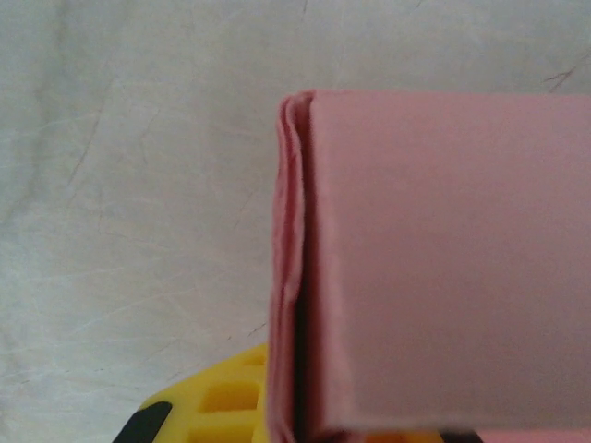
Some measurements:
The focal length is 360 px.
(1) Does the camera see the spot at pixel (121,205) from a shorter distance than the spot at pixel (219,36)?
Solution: no
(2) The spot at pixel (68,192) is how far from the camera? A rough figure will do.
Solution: 130 millimetres
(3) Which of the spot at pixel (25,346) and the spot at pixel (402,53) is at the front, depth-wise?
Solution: the spot at pixel (402,53)
